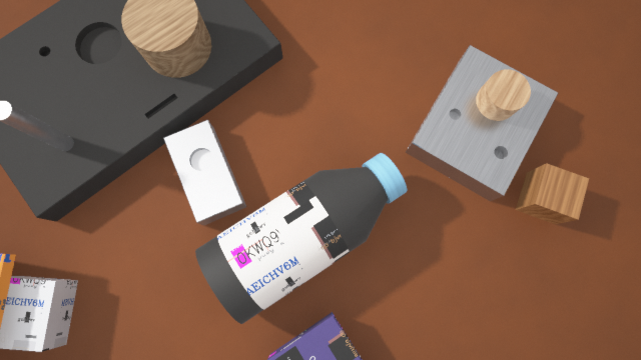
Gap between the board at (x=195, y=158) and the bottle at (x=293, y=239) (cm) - 1.2 centimetres
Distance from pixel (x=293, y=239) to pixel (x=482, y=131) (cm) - 14.4 centimetres
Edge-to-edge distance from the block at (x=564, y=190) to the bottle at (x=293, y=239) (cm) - 8.1 centimetres
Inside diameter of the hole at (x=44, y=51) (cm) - 0.8 centimetres
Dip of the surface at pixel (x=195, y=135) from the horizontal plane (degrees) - 0°
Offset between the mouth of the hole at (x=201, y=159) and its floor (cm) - 0.5 centimetres
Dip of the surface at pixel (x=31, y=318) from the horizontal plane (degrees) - 0°
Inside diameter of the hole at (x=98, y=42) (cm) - 3.1 centimetres
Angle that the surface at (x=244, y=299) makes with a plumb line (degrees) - 52°
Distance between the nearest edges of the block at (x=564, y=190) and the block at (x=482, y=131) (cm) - 1.2 centimetres
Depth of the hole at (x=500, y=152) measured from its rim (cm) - 0.8 centimetres
